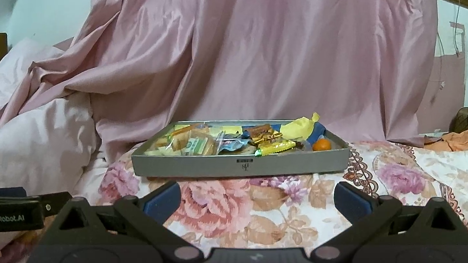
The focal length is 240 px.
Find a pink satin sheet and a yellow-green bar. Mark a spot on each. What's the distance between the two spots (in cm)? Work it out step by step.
Pink satin sheet: pixel (272, 31), depth ≈ 57.7 cm
Yellow-green bar: pixel (276, 147), depth ≈ 33.3 cm
Offset across the image ≈ 27.3 cm
Depth offset = 57.7 − 33.3 = 24.4 cm
Straight-line distance = √(offset across the image² + depth offset²) = √(27.3² + 24.4²) = 36.6 cm
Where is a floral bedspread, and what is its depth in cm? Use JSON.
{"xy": [288, 211], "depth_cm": 33.9}
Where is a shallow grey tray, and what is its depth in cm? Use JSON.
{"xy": [197, 165], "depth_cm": 33.3}
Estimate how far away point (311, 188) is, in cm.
33.6
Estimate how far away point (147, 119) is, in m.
0.517
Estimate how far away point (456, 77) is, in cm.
66.2
